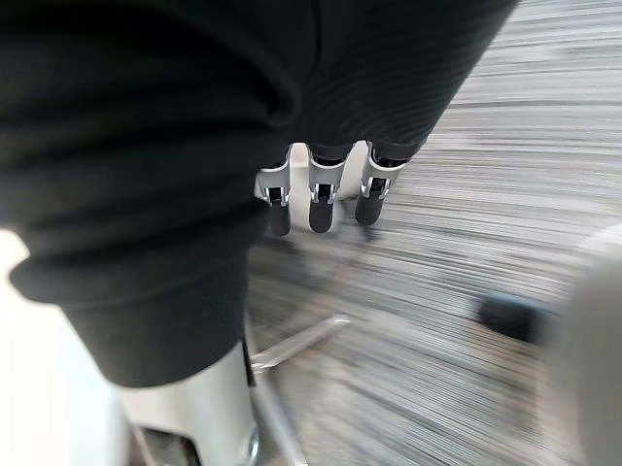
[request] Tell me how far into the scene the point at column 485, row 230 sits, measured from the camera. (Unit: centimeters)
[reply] 55.8 cm.
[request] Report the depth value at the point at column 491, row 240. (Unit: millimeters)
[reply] 550 mm.
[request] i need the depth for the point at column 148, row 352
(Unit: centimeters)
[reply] 5.7 cm.
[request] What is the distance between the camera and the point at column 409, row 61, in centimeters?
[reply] 6.1 cm.
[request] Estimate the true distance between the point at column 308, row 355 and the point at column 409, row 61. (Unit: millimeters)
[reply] 679 mm.
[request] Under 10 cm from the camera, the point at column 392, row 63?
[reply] Yep.
